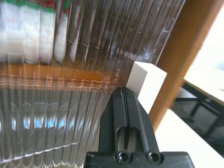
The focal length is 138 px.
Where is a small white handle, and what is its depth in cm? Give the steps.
Pixel: (145, 84)
Edge pixels: (128, 78), (158, 92)
Size in the image = √((158 - 128)² + (92 - 78)²) = 33 px
Physical size ≈ 2.4 cm
Distance from the camera = focal length × physical size / size in the image = 138 × 2.4 / 33 = 10.0 cm
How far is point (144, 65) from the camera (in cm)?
10.2
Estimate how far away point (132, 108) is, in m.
0.083
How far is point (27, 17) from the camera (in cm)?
12.8
